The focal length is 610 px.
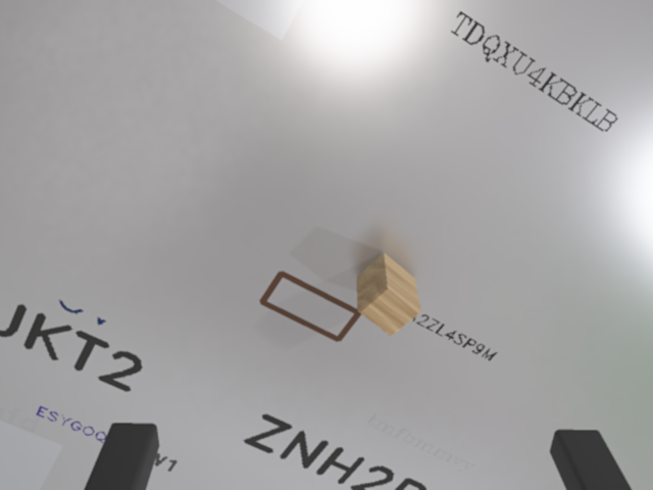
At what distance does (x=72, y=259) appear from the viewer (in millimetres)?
292

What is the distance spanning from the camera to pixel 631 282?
0.950 ft

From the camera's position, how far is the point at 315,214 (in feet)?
0.907

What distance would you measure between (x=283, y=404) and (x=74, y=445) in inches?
5.00

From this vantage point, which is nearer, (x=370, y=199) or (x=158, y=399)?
(x=370, y=199)

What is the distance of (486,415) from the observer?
13.13 inches

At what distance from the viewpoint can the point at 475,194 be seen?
0.270m

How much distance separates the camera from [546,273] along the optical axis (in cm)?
28.8

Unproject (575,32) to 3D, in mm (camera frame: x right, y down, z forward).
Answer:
(95, -81, 235)

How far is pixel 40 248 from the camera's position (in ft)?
0.948

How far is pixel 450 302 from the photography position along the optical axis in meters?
0.298

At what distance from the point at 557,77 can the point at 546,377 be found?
15.6cm

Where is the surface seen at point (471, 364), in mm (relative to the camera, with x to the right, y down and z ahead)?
(75, 62, 316)

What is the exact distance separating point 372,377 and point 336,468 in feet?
0.236

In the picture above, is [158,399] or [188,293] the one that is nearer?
[188,293]

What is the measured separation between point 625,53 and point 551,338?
0.139m

